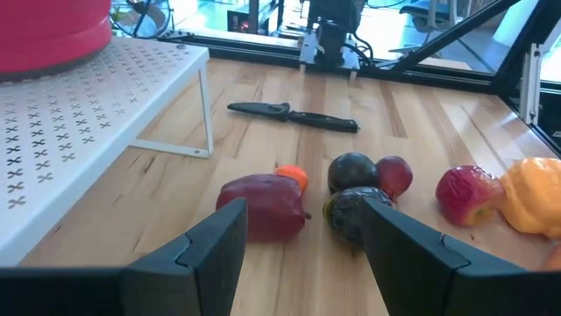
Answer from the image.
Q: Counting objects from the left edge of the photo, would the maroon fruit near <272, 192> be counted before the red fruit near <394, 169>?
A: Yes
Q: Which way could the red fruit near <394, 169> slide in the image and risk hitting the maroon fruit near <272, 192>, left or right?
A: Left
